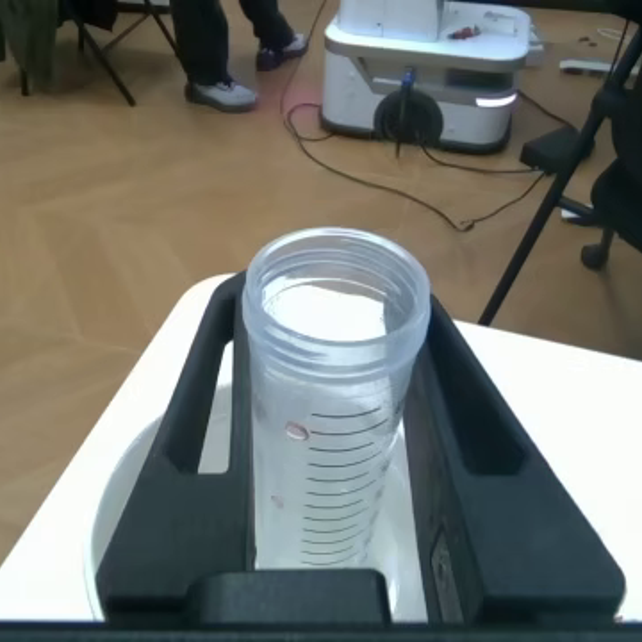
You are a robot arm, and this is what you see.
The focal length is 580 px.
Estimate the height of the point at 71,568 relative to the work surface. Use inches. 0.0
